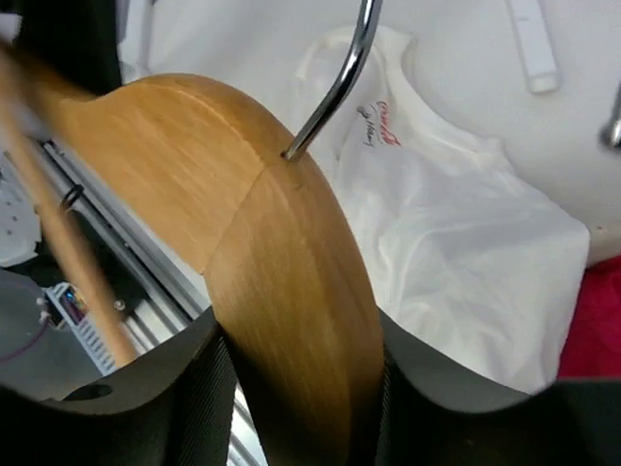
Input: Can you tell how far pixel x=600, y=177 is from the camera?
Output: Its depth is about 0.504m.
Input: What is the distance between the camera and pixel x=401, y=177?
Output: I'd estimate 0.506m.
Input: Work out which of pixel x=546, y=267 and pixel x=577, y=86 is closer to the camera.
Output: Pixel x=546, y=267, I think.
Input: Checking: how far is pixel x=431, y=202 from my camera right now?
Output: 0.447m from the camera.
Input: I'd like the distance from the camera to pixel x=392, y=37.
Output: It's 0.616m away.
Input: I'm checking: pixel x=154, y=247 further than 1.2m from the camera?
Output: no
